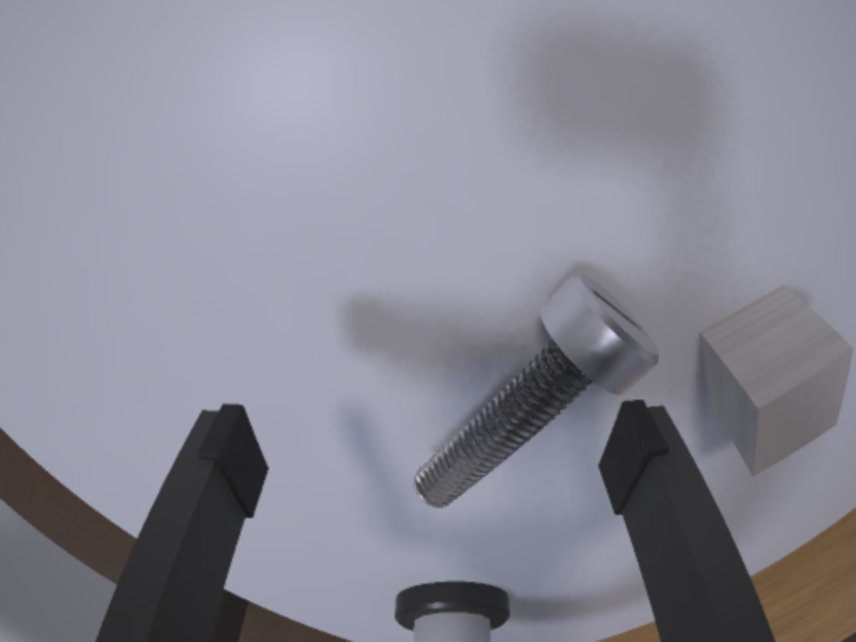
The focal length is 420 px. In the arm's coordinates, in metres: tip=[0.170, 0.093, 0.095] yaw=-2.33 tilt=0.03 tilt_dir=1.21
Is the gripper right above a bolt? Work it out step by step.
Bolt: pixel (545, 385)
Spot straight below the gripper: (436, 312)
Gap right in the picture ~ 0.034 m
Gap up in the picture ~ -0.011 m
Picture right, in the arm's axes = (cos(yaw), sin(yaw)) = (cos(-2.33), sin(-2.33)) = (-0.688, -0.725)
Picture up, in the arm's axes = (-sin(yaw), cos(yaw)) = (0.725, -0.688)
Move = gap right * picture right + gap up * picture up = 0.034 * (-0.688, -0.725) + (-0.011) * (0.725, -0.688) = (-0.031, -0.017) m
New position = tip + move = (0.170, 0.093) + (-0.031, -0.017) = (0.139, 0.076) m
Length of the move = sqrt((-0.031)**2 + (-0.017)**2) = 0.035 m
Lined up (within 0.02 m)? 0.035 >= 0.02, so no
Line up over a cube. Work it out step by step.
Cube: pixel (774, 377)
Spot straight below the gripper: (436, 312)
Gap right in the picture ~ 0.115 m
Gap up in the picture ~ -0.002 m
Picture right, in the arm's axes = (cos(yaw), sin(yaw)) = (cos(-2.33), sin(-2.33)) = (-0.688, -0.725)
Picture up, in the arm's axes = (-sin(yaw), cos(yaw)) = (0.725, -0.688)
Move = gap right * picture right + gap up * picture up = 0.115 * (-0.688, -0.725) + (-0.002) * (0.725, -0.688) = (-0.081, -0.082) m
New position = tip + move = (0.170, 0.093) + (-0.081, -0.082) = (0.089, 0.011) m
Length of the move = sqrt((-0.081)**2 + (-0.082)**2) = 0.115 m
Lined up before moving (within 0.02 m)? 0.115 >= 0.02, so no
